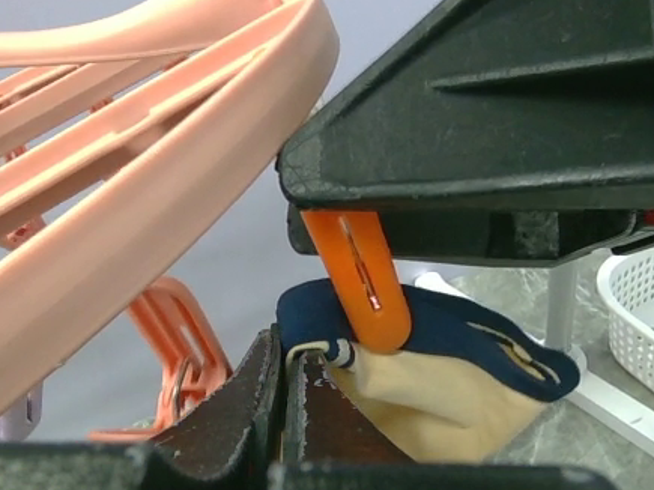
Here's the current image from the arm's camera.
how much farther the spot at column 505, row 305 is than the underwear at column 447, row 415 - 526 mm
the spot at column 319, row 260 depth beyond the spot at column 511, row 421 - 479 mm
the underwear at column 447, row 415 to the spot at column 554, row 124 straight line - 76 mm
